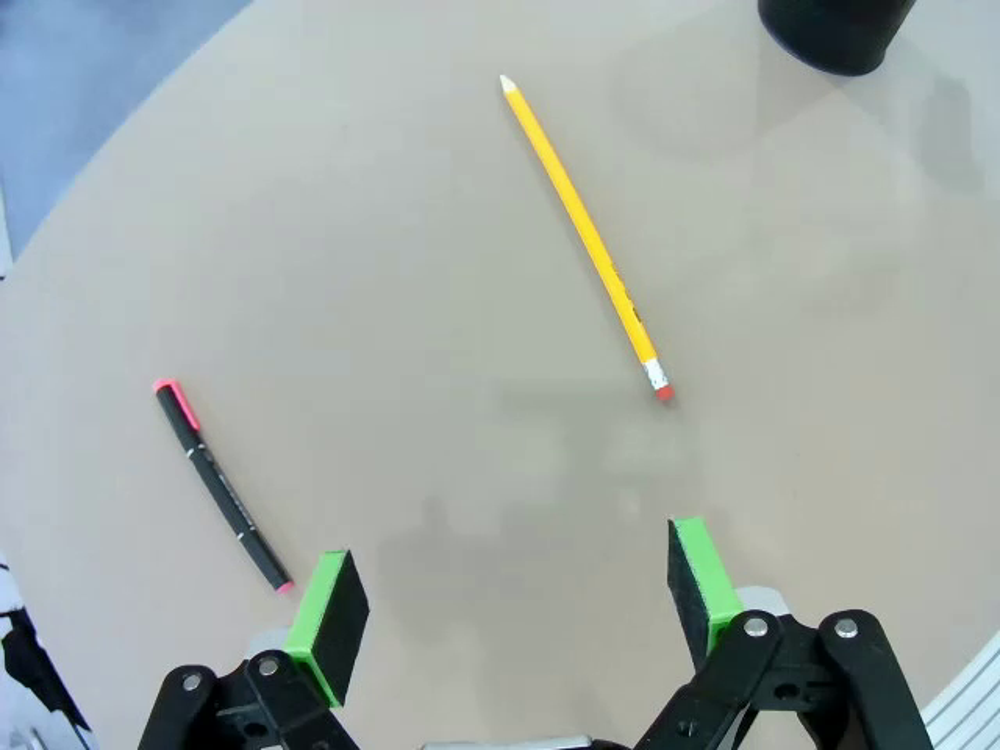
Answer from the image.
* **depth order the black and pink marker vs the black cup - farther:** The black and pink marker
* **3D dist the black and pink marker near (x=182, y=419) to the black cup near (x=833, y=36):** 15.9 inches
